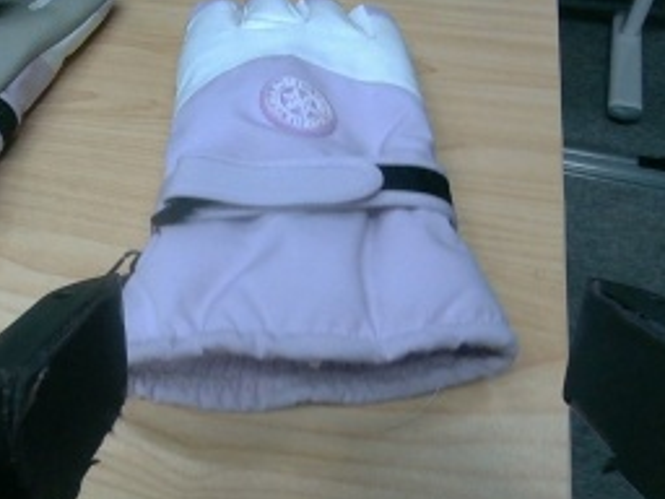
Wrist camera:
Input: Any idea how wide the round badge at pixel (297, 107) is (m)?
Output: 0.028 metres.
